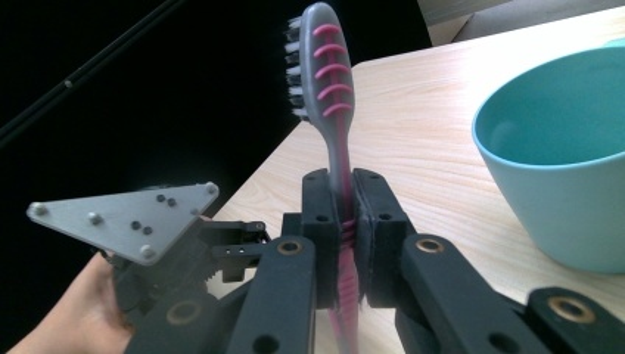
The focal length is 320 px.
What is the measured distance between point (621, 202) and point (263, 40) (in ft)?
4.729

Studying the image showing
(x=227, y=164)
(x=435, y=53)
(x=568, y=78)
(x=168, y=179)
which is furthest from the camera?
(x=227, y=164)

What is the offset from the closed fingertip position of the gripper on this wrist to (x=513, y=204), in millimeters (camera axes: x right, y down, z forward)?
(105, 7, 67)

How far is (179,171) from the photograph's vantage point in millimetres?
1231

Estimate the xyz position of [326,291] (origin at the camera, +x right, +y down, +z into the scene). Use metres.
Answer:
(0.004, 0.030, 0.085)

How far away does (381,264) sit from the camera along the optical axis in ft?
0.268

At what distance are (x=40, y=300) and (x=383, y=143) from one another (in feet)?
3.999

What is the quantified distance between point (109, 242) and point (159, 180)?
3.711ft

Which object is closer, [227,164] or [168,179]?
[168,179]

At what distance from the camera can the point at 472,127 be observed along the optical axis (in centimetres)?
18.1

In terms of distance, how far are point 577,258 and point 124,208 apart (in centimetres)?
25.5

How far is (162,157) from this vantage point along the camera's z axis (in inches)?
46.85

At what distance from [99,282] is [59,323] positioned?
0.028 metres

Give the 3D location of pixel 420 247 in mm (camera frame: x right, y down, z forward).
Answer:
(25, 16, 72)

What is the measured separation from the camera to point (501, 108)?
0.196m

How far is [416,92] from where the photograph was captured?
0.454 m

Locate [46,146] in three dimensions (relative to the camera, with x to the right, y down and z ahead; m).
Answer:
(-0.820, -0.096, 0.983)

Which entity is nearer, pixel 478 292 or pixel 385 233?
pixel 478 292

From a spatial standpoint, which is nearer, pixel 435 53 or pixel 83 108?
pixel 435 53

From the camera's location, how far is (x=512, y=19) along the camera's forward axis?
172.7 centimetres

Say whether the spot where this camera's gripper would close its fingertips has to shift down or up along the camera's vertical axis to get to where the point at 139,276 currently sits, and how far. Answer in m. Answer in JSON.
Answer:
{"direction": "down", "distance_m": 0.051}

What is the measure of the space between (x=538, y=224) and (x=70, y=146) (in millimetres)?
1239

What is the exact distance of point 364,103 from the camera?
20.67 inches

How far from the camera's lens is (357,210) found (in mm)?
91

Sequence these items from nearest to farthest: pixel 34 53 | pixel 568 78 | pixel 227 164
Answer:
pixel 568 78 → pixel 34 53 → pixel 227 164

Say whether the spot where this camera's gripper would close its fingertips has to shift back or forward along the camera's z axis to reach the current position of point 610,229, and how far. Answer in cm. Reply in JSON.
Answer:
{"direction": "forward", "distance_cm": 3.9}

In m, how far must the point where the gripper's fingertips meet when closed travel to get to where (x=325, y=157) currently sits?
0.370
